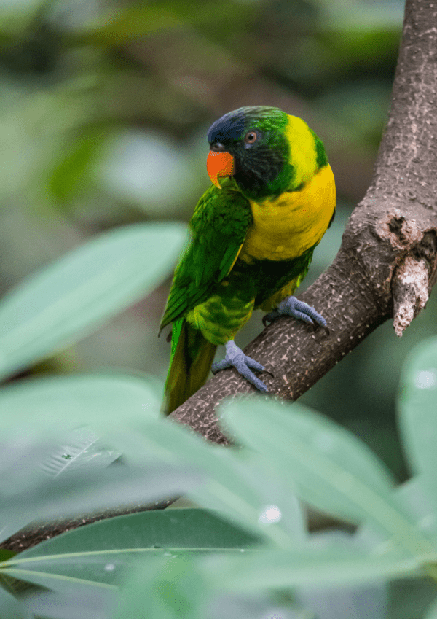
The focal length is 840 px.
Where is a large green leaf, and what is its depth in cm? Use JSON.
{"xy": [307, 569], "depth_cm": 38.9}
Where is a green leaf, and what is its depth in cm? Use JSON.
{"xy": [146, 534], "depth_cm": 48.5}
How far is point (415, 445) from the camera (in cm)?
41.4
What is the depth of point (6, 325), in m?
0.44
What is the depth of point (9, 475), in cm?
42.5
